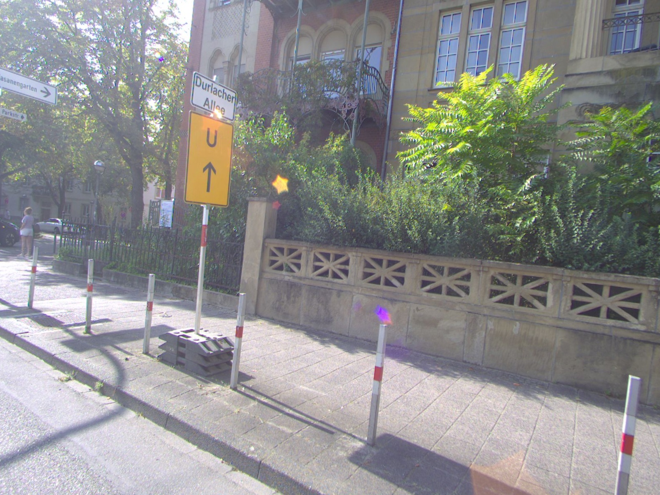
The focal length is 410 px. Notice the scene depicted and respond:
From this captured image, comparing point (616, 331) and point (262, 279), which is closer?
point (616, 331)

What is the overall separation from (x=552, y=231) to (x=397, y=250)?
2.09 metres

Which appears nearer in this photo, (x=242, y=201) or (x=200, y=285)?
(x=242, y=201)

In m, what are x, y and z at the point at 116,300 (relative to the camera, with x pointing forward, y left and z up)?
(7.54, 4.05, -0.97)

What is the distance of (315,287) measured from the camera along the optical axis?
6686mm

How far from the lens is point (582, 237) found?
5.39m

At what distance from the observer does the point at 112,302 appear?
7287mm

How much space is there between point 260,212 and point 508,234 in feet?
13.3

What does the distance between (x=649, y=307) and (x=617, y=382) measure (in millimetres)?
893

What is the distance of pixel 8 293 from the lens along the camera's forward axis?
7.33m

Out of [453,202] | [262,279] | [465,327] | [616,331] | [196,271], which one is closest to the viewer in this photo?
[616,331]

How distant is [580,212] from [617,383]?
2.17 meters

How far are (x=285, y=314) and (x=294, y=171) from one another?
8.41 ft

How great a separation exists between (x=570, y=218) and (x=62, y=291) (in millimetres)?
9015

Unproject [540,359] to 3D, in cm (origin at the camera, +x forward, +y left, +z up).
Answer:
(516, -263, -135)

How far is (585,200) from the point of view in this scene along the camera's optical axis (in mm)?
6511

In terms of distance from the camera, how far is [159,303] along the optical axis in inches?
301

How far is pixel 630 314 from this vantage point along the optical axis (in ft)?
16.1

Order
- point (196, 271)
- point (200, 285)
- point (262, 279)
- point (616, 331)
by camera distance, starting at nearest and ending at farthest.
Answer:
point (616, 331), point (262, 279), point (200, 285), point (196, 271)

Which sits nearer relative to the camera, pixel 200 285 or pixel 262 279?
pixel 262 279

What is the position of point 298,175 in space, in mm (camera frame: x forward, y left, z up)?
(7570, 588, 1278)

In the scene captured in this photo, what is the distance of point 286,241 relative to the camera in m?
7.06

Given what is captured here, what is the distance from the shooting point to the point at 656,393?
15.2ft
